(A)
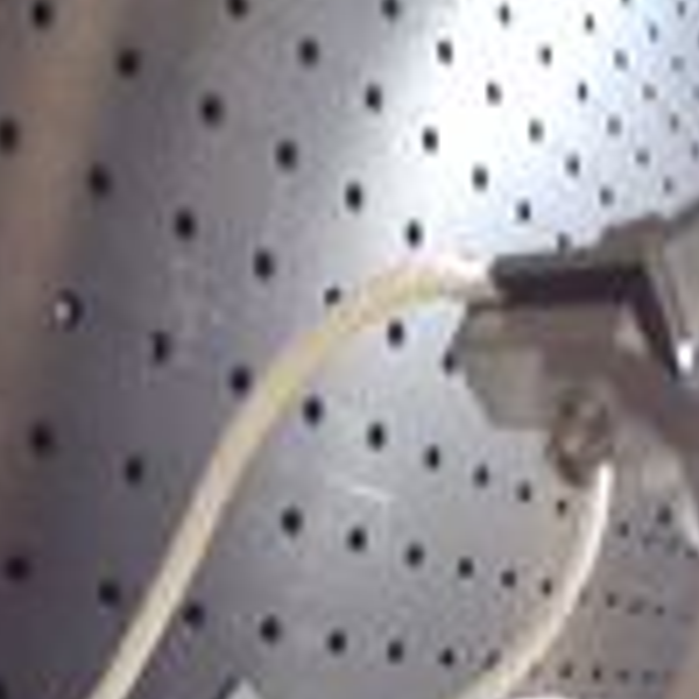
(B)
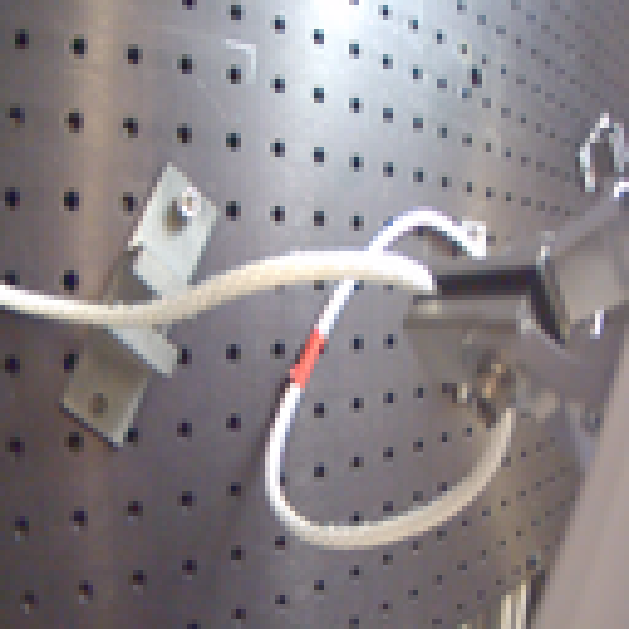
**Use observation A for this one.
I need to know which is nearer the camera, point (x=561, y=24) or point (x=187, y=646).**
point (x=187, y=646)

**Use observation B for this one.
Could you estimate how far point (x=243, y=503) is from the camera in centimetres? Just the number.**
23.6

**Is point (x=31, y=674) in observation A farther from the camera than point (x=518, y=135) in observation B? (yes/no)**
No

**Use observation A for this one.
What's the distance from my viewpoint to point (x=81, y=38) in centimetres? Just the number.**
16.5

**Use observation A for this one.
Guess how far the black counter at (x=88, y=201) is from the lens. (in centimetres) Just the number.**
16.8

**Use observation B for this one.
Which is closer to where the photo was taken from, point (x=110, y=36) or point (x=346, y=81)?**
point (x=110, y=36)

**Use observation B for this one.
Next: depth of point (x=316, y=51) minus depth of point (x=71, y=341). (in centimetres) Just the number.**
6.7

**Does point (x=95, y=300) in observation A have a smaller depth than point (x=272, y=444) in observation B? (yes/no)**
Yes

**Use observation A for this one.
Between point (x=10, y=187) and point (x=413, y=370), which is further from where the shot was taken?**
point (x=413, y=370)

